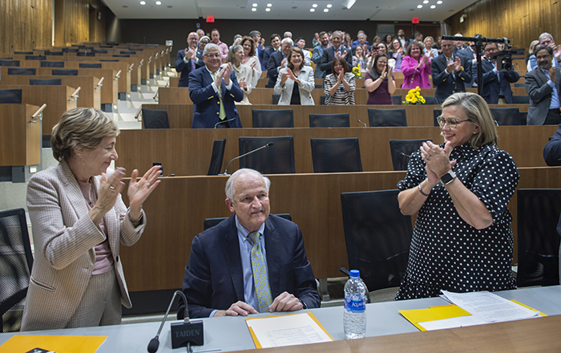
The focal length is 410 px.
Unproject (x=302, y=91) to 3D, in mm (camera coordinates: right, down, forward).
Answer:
(240, -928, 4438)

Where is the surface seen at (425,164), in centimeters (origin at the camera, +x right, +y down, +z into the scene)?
(55, -4, 156)

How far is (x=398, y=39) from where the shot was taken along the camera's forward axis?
9617mm

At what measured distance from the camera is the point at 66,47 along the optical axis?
9.94 m

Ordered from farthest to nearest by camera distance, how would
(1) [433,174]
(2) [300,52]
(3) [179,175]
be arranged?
(2) [300,52], (3) [179,175], (1) [433,174]

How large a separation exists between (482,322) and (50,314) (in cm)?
121

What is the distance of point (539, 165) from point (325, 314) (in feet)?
9.72

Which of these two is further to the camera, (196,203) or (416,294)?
(196,203)

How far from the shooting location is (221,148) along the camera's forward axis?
8.43ft

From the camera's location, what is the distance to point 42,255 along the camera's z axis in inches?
46.4

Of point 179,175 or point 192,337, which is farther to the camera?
point 179,175

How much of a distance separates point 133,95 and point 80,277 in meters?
6.88

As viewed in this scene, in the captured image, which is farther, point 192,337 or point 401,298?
point 401,298

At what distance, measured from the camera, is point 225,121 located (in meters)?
3.28

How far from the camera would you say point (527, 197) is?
1786 millimetres

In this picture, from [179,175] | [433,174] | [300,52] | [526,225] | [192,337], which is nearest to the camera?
[192,337]

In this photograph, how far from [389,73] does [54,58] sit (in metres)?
6.55

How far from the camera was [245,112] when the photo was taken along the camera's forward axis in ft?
13.1

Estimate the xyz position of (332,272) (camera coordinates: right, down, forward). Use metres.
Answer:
(0.27, 0.50, 2.15)

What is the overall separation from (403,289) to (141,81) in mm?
7981

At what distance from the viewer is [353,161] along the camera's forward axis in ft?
9.69

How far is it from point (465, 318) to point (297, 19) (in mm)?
15768

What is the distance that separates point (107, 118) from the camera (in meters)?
1.31
